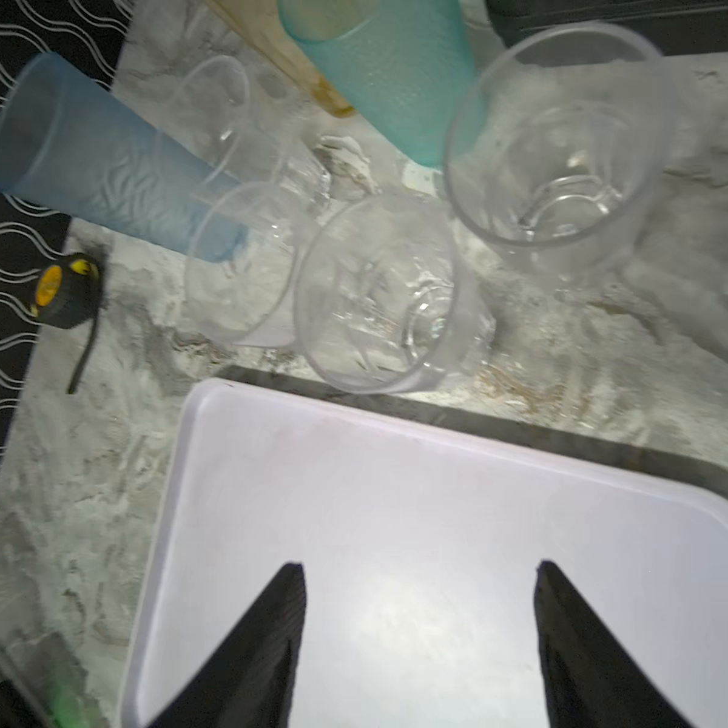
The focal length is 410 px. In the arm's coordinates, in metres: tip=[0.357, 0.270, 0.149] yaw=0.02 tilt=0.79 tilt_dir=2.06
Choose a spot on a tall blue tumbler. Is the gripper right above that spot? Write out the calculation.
Tall blue tumbler: pixel (108, 170)
Going straight down, the gripper lands at: (529, 516)
Gap right in the image ≈ -0.257 m
Gap up in the image ≈ 0.203 m
Image right, in the arm's axes = (cos(yaw), sin(yaw)) = (cos(0.02), sin(0.02)) = (1.000, 0.020)
Image up, in the arm's axes = (-sin(yaw), cos(yaw)) = (-0.020, 1.000)
Move = gap right × image right + gap up × image up = -0.257 × (1.000, 0.020) + 0.203 × (-0.020, 1.000) = (-0.261, 0.198) m
New position = tip + move = (0.357, 0.270) + (-0.261, 0.198) = (0.096, 0.468) m
Distance to move = √((-0.261)² + 0.198²) = 0.328 m
Lined up (within 0.02 m)? 0.328 ≥ 0.02, so no
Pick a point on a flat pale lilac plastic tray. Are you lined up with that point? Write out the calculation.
Flat pale lilac plastic tray: pixel (486, 480)
Going straight down, the gripper lands at: (529, 516)
Gap right in the image ≈ -0.023 m
Gap up in the image ≈ 0.016 m
Image right, in the arm's axes = (cos(yaw), sin(yaw)) = (cos(0.02), sin(0.02)) = (1.000, 0.020)
Image up, in the arm's axes = (-sin(yaw), cos(yaw)) = (-0.020, 1.000)
Move = gap right × image right + gap up × image up = -0.023 × (1.000, 0.020) + 0.016 × (-0.020, 1.000) = (-0.023, 0.016) m
New position = tip + move = (0.357, 0.270) + (-0.023, 0.016) = (0.334, 0.286) m
Distance to move = √((-0.023)² + 0.016²) = 0.028 m
Lined up (within 0.02 m)? 0.028 ≥ 0.02, so no
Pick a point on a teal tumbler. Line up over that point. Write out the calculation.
Teal tumbler: pixel (398, 68)
Going straight down, the gripper lands at: (529, 516)
Gap right in the image ≈ -0.037 m
Gap up in the image ≈ 0.197 m
Image right, in the arm's axes = (cos(yaw), sin(yaw)) = (cos(0.02), sin(0.02)) = (1.000, 0.020)
Image up, in the arm's axes = (-sin(yaw), cos(yaw)) = (-0.020, 1.000)
Move = gap right × image right + gap up × image up = -0.037 × (1.000, 0.020) + 0.197 × (-0.020, 1.000) = (-0.041, 0.196) m
New position = tip + move = (0.357, 0.270) + (-0.041, 0.196) = (0.316, 0.466) m
Distance to move = √((-0.041)² + 0.196²) = 0.200 m
Already lined up (within 0.02 m)? 0.200 ≥ 0.02, so no
